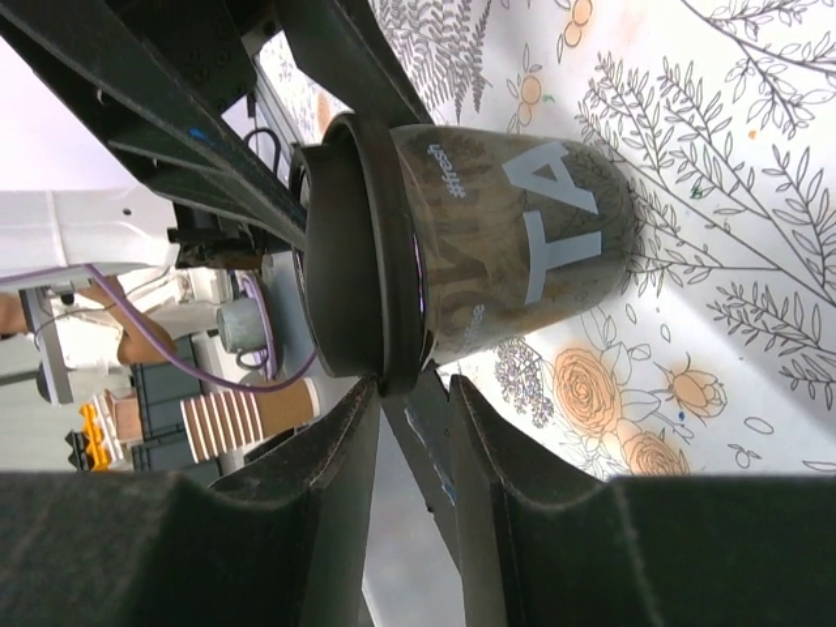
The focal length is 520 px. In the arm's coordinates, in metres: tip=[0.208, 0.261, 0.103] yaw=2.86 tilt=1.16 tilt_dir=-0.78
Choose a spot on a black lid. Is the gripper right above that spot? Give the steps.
Black lid: at (361, 280)
Spot straight below the gripper: (640, 326)
Offset right in the picture ≈ 0.002 m
Offset up in the picture ≈ 0.035 m
Picture right, in the arm's axes = (cos(yaw), sin(yaw)) = (cos(2.86), sin(2.86)) = (-0.961, 0.278)
Picture up, in the arm's axes = (-sin(yaw), cos(yaw)) = (-0.278, -0.961)
Move = offset right × picture right + offset up × picture up = 0.002 × (-0.961, 0.278) + 0.035 × (-0.278, -0.961) = (-0.012, -0.033) m
Target = tip + move = (0.208, 0.261) + (-0.012, -0.033) = (0.196, 0.228) m
Length of the move = √((-0.012)² + (-0.033)²) = 0.035 m
Lined up (within 0.02 m)? 0.035 ≥ 0.02, so no
